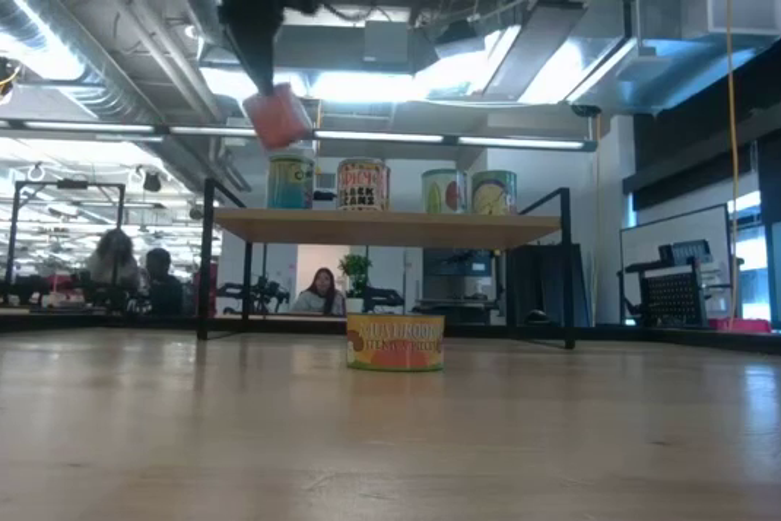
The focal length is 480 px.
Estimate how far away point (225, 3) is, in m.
0.436
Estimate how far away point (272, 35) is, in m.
0.496
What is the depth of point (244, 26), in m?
0.481
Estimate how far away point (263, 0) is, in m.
0.477
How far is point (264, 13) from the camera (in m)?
0.479
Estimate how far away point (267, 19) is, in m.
0.479
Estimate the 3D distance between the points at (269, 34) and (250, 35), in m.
0.020
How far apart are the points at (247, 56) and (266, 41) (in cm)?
2.5
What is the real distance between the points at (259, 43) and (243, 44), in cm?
1.8
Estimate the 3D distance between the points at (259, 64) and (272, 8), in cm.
5.6
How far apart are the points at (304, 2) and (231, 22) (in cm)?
9.6
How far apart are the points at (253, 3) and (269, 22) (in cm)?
2.4
